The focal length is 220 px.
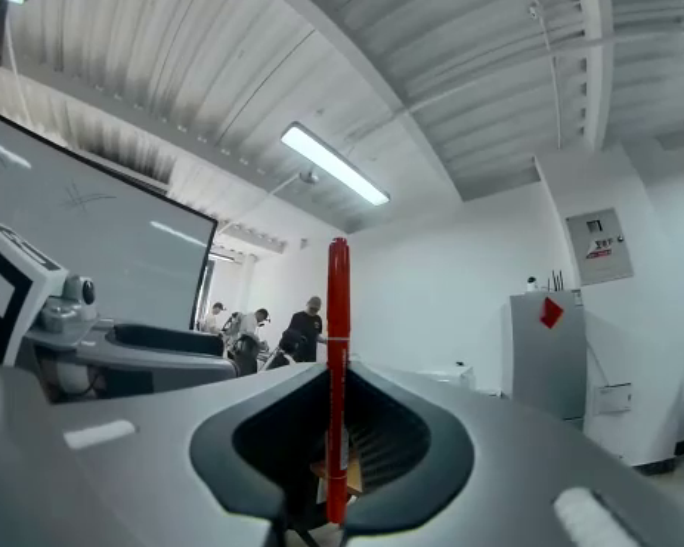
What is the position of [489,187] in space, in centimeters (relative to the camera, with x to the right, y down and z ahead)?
(156.7, -88.6, 200.3)

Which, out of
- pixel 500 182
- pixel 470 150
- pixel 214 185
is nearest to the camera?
pixel 470 150

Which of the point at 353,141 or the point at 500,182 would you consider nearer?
the point at 353,141

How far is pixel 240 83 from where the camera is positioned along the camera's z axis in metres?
1.214

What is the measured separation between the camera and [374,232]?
293.4cm

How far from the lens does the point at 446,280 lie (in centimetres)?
213.8

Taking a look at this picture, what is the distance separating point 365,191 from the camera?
1861mm

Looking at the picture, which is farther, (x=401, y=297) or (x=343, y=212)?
(x=343, y=212)

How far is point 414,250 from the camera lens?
8.090 feet

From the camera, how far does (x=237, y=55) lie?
995 millimetres

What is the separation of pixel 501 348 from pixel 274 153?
9.047ft

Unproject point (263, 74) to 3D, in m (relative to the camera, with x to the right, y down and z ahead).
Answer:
(-0.545, -1.374, 1.158)

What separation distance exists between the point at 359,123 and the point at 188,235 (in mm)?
1534

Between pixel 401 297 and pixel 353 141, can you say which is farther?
pixel 401 297

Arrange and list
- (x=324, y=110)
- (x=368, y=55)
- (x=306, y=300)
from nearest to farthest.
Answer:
(x=368, y=55), (x=324, y=110), (x=306, y=300)

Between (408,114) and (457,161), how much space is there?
896 mm

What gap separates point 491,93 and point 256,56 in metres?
1.664

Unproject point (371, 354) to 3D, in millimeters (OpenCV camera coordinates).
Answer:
(345, 944, 2544)

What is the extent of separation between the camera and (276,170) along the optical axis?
222.1 centimetres

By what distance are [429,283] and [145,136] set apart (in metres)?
3.182

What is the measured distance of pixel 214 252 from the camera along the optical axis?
445.8 cm

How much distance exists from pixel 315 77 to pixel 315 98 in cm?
17.1

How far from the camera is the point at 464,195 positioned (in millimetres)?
2183
